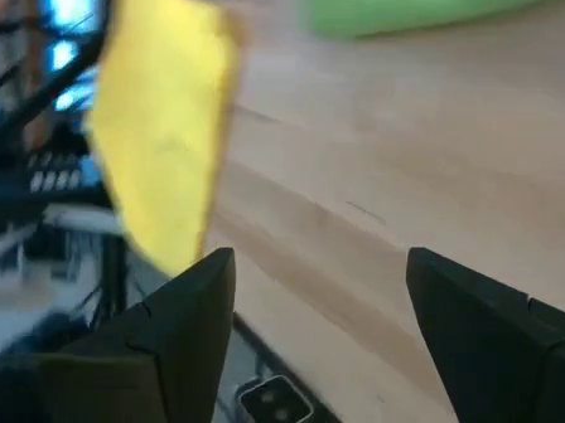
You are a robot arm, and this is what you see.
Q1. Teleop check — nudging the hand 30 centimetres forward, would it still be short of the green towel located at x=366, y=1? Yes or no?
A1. No.

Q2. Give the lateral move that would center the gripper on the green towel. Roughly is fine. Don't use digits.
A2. Right three centimetres.

